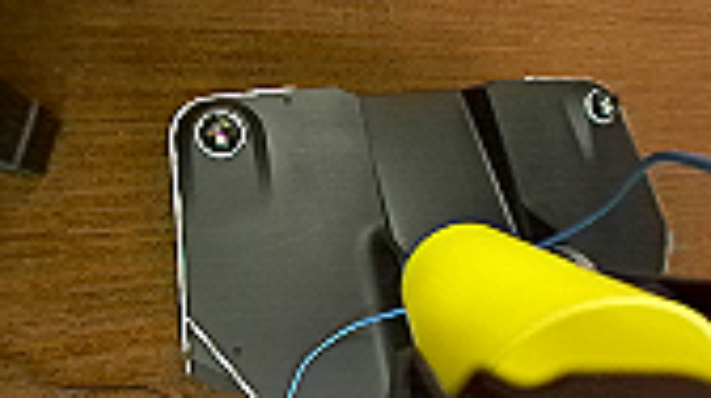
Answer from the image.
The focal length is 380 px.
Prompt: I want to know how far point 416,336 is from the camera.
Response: 164 mm.

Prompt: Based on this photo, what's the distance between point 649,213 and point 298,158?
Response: 508 mm.

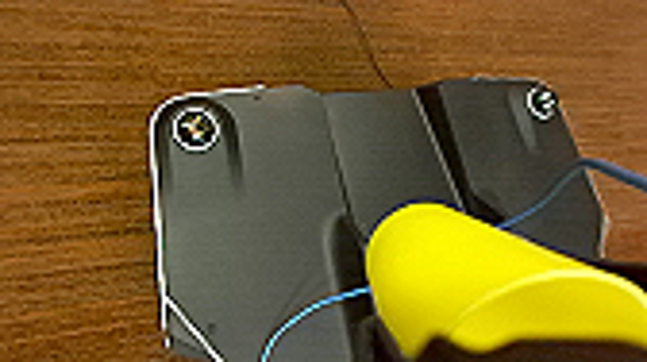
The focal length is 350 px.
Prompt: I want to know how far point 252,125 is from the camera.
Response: 449 mm.

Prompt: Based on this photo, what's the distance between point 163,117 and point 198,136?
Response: 50 mm.

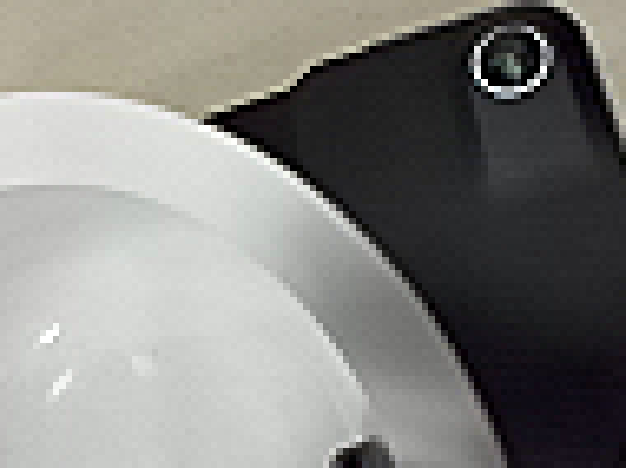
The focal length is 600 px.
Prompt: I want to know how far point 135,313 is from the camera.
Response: 174 mm.

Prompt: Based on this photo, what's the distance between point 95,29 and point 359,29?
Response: 456 mm.

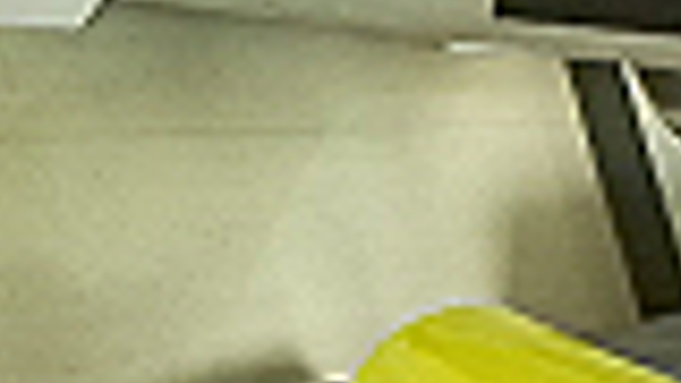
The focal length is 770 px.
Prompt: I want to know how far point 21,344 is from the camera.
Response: 819 mm.

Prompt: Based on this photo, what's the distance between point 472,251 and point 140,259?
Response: 615 mm.

